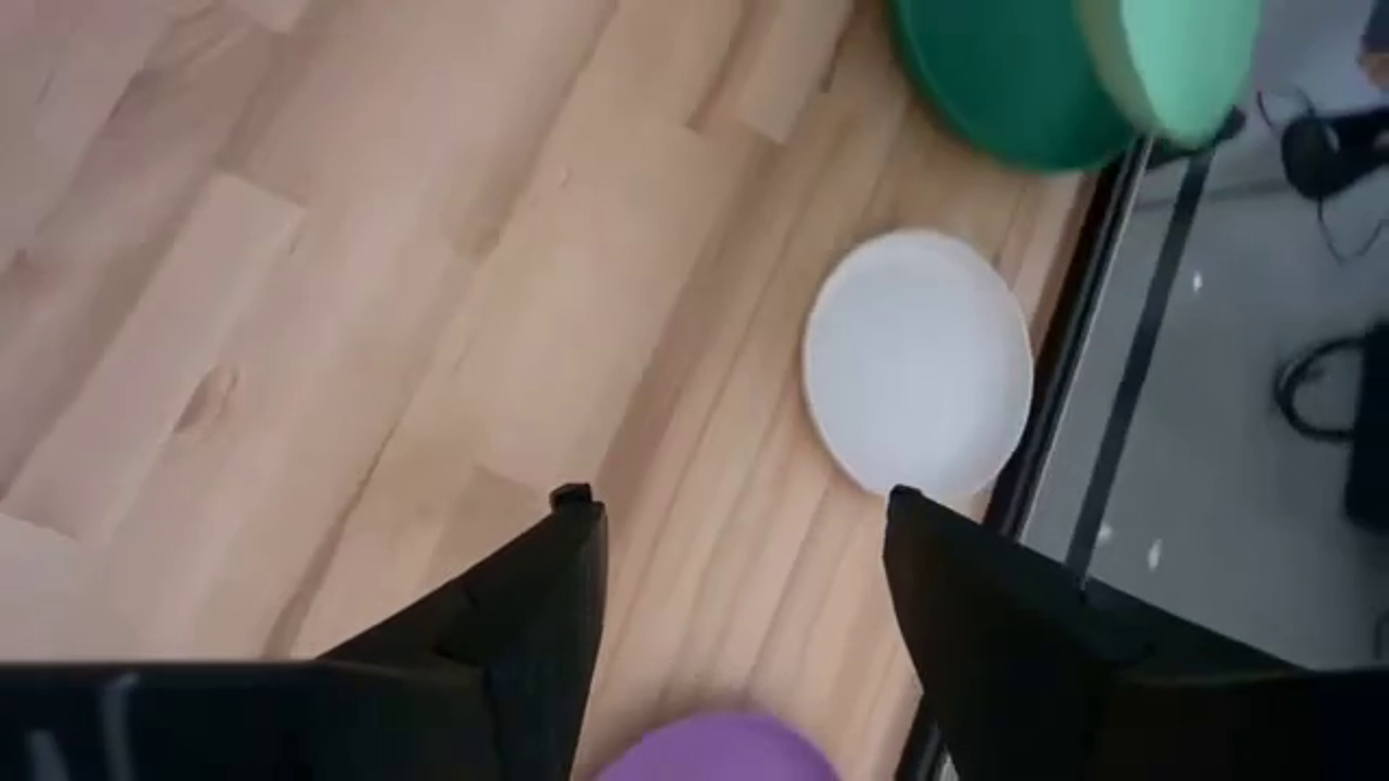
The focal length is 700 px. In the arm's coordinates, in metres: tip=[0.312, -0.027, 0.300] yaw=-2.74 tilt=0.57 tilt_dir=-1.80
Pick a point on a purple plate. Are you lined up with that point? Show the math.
Purple plate: pixel (717, 747)
Spot straight below the gripper: (512, 474)
Gap right in the picture ~ 0.126 m
Gap up in the picture ~ -0.168 m
Picture right, in the arm's axes = (cos(yaw), sin(yaw)) = (cos(-2.74), sin(-2.74)) = (-0.920, -0.391)
Picture up, in the arm's axes = (-sin(yaw), cos(yaw)) = (0.391, -0.920)
Move = gap right * picture right + gap up * picture up = 0.126 * (-0.920, -0.391) + (-0.168) * (0.391, -0.920) = (-0.182, 0.105) m
Target = tip + move = (0.312, -0.027) + (-0.182, 0.105) = (0.130, 0.078) m
Distance to move = sqrt((-0.182)**2 + 0.105**2) = 0.210 m
Lined up (within 0.02 m)? 0.210 >= 0.02, so no
